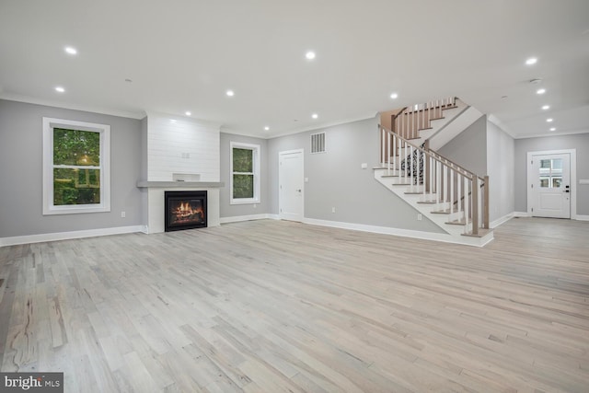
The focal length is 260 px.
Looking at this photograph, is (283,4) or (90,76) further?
(90,76)

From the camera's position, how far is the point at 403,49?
3.19m

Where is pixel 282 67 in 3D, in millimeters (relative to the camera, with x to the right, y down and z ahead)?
(-174, -1804, 3686)

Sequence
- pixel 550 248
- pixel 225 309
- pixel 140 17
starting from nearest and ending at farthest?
pixel 225 309 → pixel 140 17 → pixel 550 248

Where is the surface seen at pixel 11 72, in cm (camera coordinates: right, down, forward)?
(-406, -178, 377)

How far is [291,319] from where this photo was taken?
203 centimetres

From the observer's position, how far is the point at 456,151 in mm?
6691

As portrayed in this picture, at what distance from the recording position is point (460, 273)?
3117mm

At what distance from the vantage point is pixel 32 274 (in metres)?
3.12

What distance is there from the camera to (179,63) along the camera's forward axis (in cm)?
357

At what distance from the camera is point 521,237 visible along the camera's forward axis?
5.25 m

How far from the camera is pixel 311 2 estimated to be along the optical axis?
239 cm

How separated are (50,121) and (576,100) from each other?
10.1 metres

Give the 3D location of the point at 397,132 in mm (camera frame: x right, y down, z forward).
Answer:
(2638, -1656, 6766)

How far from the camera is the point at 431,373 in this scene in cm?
143

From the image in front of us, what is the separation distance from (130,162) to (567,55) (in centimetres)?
770

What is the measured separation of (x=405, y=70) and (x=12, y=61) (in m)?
5.31

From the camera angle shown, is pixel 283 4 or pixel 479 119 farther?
pixel 479 119

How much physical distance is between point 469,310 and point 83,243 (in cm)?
598

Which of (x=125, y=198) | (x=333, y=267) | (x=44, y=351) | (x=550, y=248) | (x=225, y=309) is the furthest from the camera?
(x=125, y=198)

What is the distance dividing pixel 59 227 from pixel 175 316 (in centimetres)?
474

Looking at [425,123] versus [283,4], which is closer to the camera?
[283,4]

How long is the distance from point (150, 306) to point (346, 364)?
1.73m
